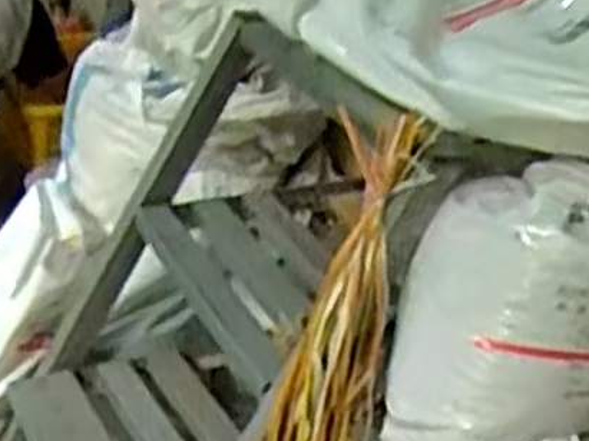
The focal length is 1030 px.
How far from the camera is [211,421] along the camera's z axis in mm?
1905

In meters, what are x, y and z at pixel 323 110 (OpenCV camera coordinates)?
(0.048, -0.184, 1.733)

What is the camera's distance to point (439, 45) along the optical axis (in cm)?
131.6

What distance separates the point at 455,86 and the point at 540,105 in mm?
95

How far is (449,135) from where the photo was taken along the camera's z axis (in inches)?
45.23

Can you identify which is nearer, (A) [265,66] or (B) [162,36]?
(A) [265,66]

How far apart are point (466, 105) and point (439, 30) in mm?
229

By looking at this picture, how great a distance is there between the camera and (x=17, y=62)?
234.9 centimetres

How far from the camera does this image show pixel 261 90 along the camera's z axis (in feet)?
5.377

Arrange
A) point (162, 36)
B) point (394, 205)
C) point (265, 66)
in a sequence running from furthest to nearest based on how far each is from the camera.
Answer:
point (162, 36) → point (265, 66) → point (394, 205)

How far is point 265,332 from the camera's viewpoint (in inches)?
69.89

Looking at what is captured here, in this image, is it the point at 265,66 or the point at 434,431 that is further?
the point at 265,66

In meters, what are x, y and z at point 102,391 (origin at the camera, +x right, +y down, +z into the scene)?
(-0.324, 0.289, 1.742)

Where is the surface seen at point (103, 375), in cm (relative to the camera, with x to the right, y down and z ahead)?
(-31.4, 25.6, 170.0)

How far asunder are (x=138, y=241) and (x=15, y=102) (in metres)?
1.061

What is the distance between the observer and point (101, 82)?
5.780 feet

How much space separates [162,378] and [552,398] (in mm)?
841

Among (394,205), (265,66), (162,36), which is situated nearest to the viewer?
(394,205)

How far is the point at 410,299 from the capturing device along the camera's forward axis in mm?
1172

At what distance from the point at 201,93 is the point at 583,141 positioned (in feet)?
2.086

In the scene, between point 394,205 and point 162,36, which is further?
point 162,36

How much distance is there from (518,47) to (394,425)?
495mm

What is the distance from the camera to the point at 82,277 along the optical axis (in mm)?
1734
